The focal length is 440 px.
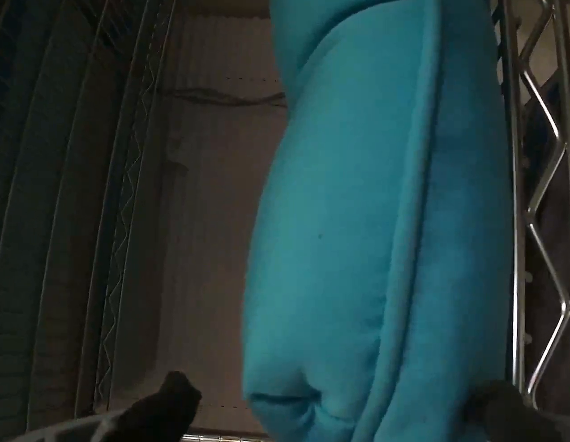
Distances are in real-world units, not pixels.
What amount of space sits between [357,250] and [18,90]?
0.420 metres

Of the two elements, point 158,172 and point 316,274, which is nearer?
point 316,274

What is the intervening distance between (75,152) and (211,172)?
29.1cm

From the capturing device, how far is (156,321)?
0.723 meters

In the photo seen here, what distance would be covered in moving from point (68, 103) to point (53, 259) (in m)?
0.172

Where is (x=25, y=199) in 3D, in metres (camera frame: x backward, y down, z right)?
(-0.428, -0.024, -0.252)

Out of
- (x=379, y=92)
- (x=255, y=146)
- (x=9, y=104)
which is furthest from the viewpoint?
(x=255, y=146)

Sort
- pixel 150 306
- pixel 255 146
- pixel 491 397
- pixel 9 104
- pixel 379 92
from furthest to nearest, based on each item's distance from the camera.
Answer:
pixel 255 146
pixel 150 306
pixel 9 104
pixel 379 92
pixel 491 397

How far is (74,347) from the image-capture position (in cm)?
51.5

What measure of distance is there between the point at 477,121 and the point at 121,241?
22.50 inches

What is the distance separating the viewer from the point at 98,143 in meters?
0.567

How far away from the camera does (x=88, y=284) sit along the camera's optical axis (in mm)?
548

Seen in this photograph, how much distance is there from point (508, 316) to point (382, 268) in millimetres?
54

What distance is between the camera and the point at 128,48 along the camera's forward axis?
0.629 m

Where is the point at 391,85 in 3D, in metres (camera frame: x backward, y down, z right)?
(-0.124, -0.039, 0.030)

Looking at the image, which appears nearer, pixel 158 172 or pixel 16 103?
pixel 16 103

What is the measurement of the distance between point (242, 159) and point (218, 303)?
0.833 feet

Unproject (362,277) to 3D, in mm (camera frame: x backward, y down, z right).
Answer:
(-109, 14, 20)

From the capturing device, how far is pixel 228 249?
74.8 centimetres

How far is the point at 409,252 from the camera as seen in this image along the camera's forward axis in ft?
0.351

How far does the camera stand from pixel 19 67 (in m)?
0.409

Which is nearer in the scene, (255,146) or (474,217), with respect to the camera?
(474,217)

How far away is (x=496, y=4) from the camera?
163 millimetres
